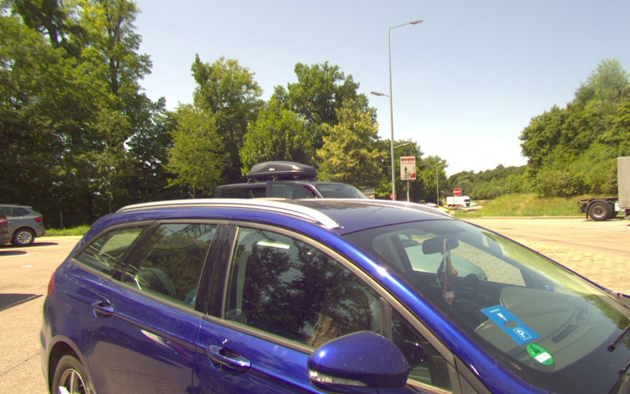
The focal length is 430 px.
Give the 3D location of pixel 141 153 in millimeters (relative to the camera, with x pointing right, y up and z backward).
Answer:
(-15211, 3708, -38606)

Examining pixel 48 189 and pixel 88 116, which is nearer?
pixel 48 189

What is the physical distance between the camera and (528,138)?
159 feet

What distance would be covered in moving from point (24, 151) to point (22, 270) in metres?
18.4

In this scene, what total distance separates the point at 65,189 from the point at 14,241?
48.1 ft

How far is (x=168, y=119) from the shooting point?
4252cm

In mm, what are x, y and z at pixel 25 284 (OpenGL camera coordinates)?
(-5532, -1623, -8464)

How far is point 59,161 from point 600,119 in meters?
51.8

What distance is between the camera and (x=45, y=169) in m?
24.9

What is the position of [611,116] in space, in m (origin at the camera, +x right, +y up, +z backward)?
(26.73, 7.06, -38.40)

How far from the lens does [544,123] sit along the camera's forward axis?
4779cm

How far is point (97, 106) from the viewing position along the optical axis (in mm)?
30541

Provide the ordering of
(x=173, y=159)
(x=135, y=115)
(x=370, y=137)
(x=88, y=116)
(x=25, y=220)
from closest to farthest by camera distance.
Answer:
(x=25, y=220) < (x=370, y=137) < (x=88, y=116) < (x=173, y=159) < (x=135, y=115)

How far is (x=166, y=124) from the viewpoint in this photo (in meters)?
42.4

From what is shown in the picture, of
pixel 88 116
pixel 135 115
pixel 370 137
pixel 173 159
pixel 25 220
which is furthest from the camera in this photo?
pixel 135 115

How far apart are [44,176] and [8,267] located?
54.4ft

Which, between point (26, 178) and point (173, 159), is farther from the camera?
point (173, 159)

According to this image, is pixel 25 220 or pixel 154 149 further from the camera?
pixel 154 149

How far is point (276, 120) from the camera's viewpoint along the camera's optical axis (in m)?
37.3

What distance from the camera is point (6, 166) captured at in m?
24.4

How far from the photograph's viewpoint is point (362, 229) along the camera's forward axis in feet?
8.35

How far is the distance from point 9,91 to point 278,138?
689 inches

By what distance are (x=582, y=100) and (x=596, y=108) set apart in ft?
24.0
